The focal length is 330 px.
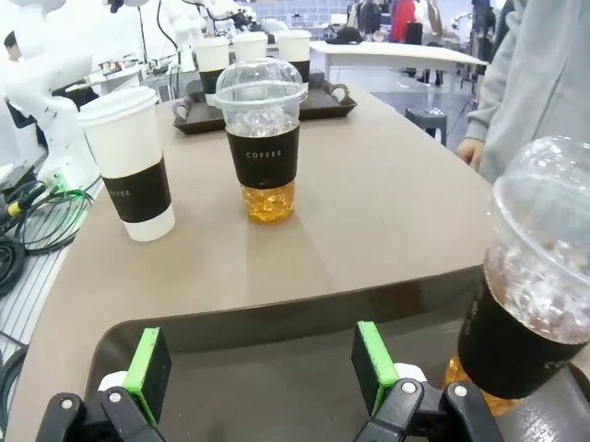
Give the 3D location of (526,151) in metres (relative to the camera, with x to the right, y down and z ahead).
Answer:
(0.098, -0.033, 0.115)

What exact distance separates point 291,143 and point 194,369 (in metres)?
0.23

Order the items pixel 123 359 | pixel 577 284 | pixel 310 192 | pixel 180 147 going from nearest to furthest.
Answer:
pixel 577 284, pixel 123 359, pixel 310 192, pixel 180 147

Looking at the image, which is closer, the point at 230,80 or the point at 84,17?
the point at 230,80

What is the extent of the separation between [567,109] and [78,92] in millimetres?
2944

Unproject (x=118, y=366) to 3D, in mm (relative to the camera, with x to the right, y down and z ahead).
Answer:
(-136, 105, 216)

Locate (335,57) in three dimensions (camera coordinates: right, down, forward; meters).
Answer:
(0.234, -1.018, 1.799)

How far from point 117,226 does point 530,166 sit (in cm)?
43.0

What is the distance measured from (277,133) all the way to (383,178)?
0.670 ft

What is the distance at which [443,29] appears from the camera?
424.4 centimetres

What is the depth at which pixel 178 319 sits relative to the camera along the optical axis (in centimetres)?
23.4

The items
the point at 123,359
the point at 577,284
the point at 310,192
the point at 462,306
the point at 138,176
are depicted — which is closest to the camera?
the point at 577,284

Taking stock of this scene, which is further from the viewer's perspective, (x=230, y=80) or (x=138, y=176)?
(x=138, y=176)

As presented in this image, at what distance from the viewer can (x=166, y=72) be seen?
7.038 ft

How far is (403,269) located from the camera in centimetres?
31.1

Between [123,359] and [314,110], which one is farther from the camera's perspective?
[314,110]

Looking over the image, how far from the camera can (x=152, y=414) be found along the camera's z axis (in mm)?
89

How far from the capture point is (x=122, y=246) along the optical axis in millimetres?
358

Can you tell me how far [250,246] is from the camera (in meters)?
0.35

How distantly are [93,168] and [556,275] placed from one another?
38.11 inches

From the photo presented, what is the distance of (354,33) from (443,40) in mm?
3501

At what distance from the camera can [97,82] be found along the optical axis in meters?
1.84

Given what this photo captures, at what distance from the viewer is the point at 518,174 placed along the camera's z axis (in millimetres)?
113
